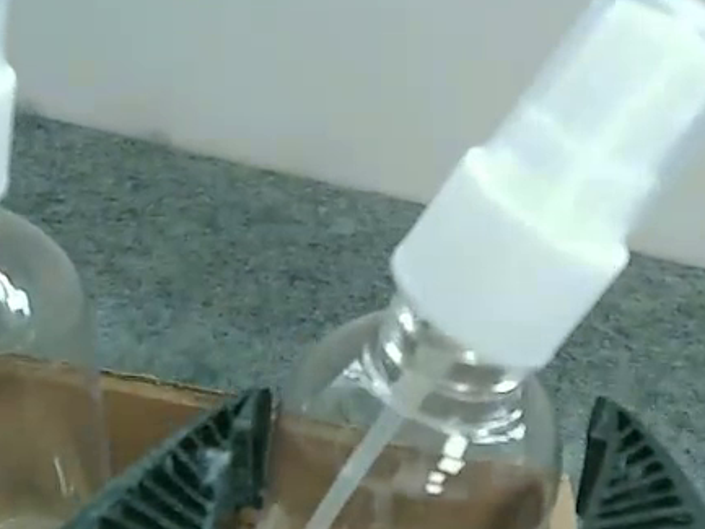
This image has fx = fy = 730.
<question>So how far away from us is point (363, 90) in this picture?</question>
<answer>Point (363, 90) sits 12.0 inches from the camera.</answer>
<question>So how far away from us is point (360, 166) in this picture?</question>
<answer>Point (360, 166) sits 12.7 inches from the camera.</answer>
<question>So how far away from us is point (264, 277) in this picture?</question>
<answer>Point (264, 277) sits 10.4 inches from the camera.</answer>
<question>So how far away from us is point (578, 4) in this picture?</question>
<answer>Point (578, 4) sits 10.5 inches from the camera.</answer>
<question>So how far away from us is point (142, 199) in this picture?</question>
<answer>Point (142, 199) sits 11.6 inches from the camera.</answer>
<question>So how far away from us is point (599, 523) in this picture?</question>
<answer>Point (599, 523) sits 3.6 inches from the camera.</answer>
